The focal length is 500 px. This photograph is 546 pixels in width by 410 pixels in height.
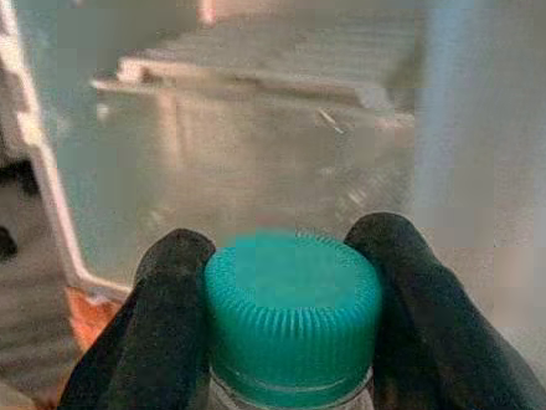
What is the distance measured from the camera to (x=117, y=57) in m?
0.535

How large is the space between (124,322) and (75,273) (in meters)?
0.527

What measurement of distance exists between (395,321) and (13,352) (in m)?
0.940

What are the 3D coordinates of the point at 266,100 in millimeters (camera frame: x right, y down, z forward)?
(-7, -90, 436)

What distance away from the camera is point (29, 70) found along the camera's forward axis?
0.485m

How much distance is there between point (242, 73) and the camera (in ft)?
1.421

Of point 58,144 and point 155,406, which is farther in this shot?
point 58,144

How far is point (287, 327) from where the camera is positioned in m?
0.071

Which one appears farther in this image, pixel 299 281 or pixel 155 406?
pixel 299 281

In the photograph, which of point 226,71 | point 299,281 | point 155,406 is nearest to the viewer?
point 155,406

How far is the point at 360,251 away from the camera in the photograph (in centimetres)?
9.0

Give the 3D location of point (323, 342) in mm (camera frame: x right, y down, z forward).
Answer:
(7, 20, 72)

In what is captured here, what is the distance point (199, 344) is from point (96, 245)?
53.1cm

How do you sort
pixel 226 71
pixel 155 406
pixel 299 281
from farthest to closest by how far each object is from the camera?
pixel 226 71, pixel 299 281, pixel 155 406

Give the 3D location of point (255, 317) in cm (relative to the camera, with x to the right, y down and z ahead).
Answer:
(-0.3, 1.6, 7.2)

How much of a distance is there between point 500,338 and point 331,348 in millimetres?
23

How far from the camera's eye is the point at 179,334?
65 mm

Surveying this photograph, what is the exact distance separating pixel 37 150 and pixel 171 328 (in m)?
0.528

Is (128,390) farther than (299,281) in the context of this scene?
No

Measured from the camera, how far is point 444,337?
6.4cm

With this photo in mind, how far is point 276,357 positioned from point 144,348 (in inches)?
0.80

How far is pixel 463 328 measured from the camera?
0.065 meters

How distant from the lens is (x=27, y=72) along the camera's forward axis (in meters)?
0.490
